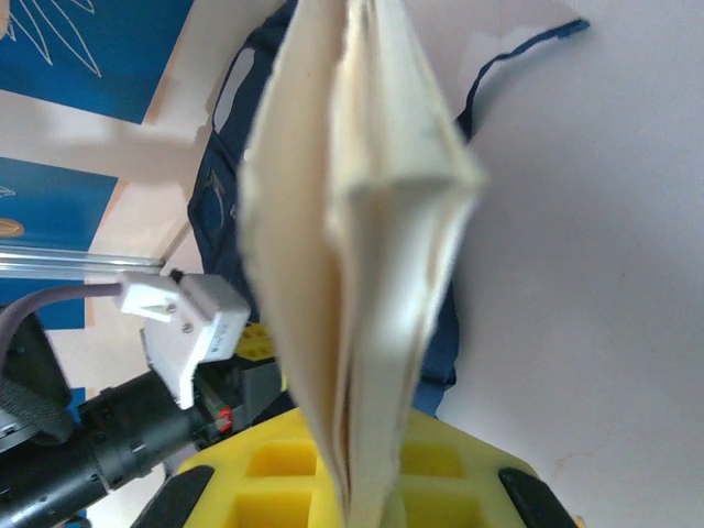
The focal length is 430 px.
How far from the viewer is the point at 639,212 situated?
0.233 m

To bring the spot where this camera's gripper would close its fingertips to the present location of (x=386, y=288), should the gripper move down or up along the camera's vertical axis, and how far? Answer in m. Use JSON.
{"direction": "up", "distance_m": 0.030}

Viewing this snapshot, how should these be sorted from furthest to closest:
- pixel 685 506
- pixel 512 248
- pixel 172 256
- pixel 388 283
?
pixel 172 256 → pixel 512 248 → pixel 685 506 → pixel 388 283

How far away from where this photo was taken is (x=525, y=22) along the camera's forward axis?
0.292 m

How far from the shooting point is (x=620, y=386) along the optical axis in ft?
0.768

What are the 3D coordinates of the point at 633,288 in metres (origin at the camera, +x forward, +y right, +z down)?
(0.233, 0.154, 0.013)

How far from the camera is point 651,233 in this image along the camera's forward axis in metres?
0.228

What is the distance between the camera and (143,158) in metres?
0.629

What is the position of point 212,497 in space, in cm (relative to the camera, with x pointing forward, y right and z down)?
(5.6, -1.8, 3.1)

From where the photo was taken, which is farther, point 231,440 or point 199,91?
point 199,91

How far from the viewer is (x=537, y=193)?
0.278 m

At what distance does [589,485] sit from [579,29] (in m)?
0.270

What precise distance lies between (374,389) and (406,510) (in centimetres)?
1.7

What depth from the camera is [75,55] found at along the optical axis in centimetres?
46.1

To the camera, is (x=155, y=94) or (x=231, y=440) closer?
(x=231, y=440)

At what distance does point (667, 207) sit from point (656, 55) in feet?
0.274

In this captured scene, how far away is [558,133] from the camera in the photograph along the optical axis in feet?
0.886

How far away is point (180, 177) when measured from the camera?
68.7 cm

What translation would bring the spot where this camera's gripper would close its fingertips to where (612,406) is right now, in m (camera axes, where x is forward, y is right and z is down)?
(0.143, 0.144, 0.045)

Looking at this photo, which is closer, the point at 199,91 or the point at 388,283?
the point at 388,283

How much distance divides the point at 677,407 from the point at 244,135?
43.2 centimetres

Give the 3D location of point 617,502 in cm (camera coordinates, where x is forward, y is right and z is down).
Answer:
(23.2, 14.5, 12.9)

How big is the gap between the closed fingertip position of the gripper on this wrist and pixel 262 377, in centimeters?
20.5

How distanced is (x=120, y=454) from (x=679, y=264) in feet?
1.052

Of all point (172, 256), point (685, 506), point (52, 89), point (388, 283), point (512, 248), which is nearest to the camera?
point (388, 283)

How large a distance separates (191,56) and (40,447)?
430 mm

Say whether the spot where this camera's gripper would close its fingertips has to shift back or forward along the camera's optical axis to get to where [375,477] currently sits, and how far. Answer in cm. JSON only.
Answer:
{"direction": "back", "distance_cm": 3.4}
